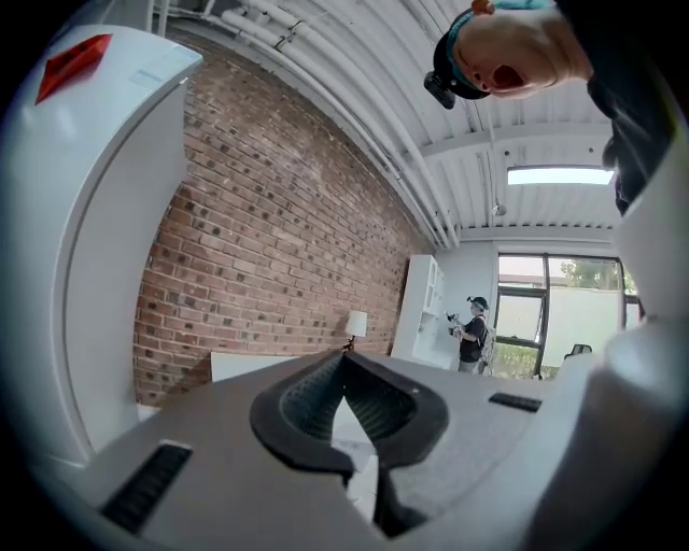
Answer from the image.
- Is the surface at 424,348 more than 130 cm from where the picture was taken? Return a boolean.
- true
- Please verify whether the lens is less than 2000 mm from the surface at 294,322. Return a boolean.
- true
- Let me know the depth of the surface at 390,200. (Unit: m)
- It's 1.642 m away.
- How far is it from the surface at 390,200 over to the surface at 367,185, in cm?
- Estimated: 40.5 cm.
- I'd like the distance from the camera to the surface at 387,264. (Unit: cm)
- About 164.3 cm.
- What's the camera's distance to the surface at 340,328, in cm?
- 123.0 cm, roughly.
